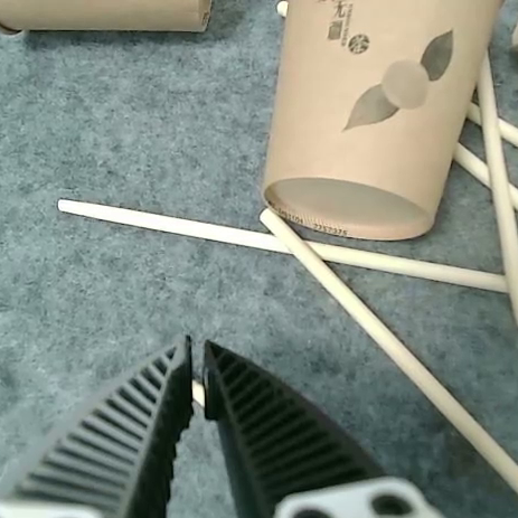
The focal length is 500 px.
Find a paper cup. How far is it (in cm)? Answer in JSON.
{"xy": [379, 124], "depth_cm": 12.8}
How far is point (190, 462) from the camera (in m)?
0.15
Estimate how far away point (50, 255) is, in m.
0.18
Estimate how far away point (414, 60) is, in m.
0.13
